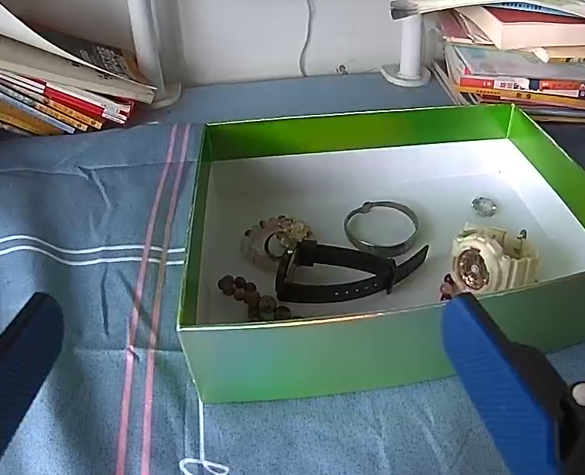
In the comparison between the spot at (131, 462) and the spot at (158, 225), the closer to the camera is the spot at (131, 462).
The camera is separated from the spot at (465, 423) by 0.241 m.
The additional distance from the camera to the spot at (317, 170), beyond the spot at (58, 419), is 0.153 m.
The z-distance from the camera to the spot at (225, 412) is 0.254 m.
The spot at (452, 88) lies at roughly 0.545 m from the camera.
The Euclidean distance from the spot at (465, 423) to the spot at (225, 412) measures 0.136 m.
